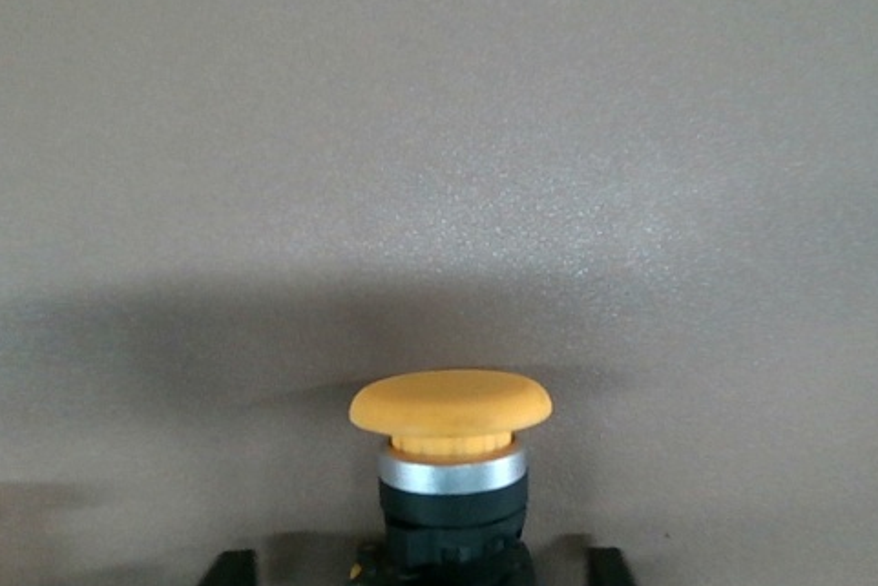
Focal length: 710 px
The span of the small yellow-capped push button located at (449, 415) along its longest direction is 0.039 m.
